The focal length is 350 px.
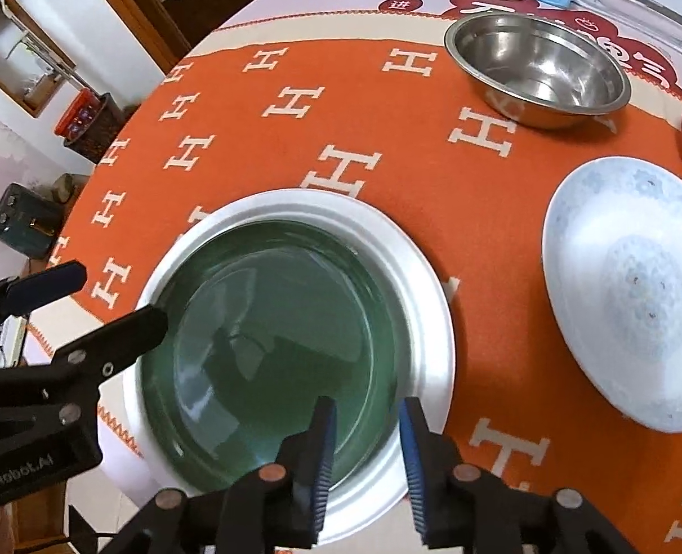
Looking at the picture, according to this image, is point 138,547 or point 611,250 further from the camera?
point 611,250

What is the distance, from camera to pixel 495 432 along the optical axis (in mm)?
162

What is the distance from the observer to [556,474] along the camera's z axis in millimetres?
142

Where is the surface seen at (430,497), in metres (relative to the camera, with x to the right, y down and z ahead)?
(0.020, 0.051, 0.066)

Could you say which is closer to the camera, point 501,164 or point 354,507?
point 354,507

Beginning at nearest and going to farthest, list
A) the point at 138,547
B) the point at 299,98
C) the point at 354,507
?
1. the point at 138,547
2. the point at 354,507
3. the point at 299,98

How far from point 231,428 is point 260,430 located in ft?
0.070

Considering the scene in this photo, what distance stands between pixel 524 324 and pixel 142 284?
0.296 meters

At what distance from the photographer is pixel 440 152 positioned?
9.29 inches

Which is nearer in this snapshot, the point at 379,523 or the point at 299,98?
the point at 379,523

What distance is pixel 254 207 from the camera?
0.771 feet

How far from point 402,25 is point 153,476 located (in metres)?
0.505

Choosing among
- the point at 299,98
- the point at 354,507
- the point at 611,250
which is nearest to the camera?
the point at 354,507

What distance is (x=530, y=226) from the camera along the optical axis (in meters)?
0.199

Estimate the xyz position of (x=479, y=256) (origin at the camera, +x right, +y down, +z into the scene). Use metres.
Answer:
(0.085, -0.014, 0.201)

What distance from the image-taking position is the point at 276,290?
21.5 cm

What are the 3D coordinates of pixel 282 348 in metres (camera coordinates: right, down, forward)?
(-0.035, 0.042, 0.202)

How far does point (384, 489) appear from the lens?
0.494 ft

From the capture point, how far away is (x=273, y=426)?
0.612 ft

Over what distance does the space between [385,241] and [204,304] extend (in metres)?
0.129

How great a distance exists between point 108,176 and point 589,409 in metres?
0.532

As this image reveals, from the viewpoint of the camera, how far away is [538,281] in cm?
18.6

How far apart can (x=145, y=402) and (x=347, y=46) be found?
38.9cm
